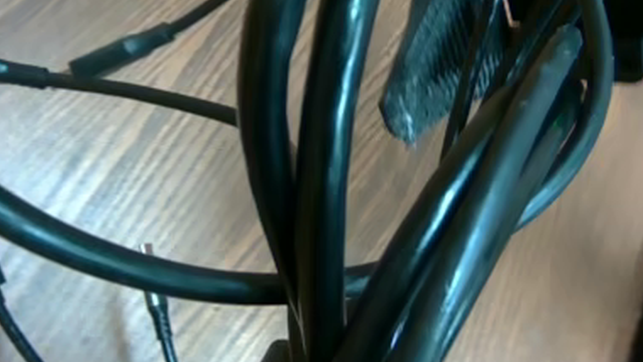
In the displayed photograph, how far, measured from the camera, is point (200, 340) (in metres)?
0.361

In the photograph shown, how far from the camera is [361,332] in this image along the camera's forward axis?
2.99 inches

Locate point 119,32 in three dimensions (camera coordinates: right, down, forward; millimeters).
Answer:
(-145, -107, 397)

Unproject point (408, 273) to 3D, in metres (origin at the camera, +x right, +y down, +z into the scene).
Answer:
(0.012, 0.013, 0.077)

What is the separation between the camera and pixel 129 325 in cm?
34.6

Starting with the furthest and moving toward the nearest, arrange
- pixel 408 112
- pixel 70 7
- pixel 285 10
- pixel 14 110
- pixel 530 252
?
pixel 530 252 > pixel 70 7 > pixel 14 110 > pixel 408 112 > pixel 285 10

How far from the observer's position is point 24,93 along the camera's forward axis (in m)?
0.359

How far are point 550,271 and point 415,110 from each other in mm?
391

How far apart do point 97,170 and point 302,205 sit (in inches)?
12.69

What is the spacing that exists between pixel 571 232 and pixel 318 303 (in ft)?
1.697

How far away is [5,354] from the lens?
0.315 m

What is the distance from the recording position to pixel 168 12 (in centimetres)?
41.8

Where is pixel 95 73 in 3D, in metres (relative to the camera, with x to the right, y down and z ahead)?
(-0.156, -0.074, 0.382)

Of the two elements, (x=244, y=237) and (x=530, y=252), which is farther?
(x=530, y=252)

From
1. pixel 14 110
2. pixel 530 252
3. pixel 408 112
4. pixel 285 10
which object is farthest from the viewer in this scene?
pixel 530 252

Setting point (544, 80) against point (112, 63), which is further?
point (112, 63)

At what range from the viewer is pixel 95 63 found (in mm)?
384

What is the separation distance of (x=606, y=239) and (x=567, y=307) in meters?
0.098

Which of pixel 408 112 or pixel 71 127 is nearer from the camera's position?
pixel 408 112

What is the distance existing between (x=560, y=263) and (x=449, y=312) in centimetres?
49.5

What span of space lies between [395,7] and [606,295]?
34.7 centimetres

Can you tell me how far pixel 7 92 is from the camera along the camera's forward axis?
35.5 cm

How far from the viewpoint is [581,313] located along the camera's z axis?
0.508 meters
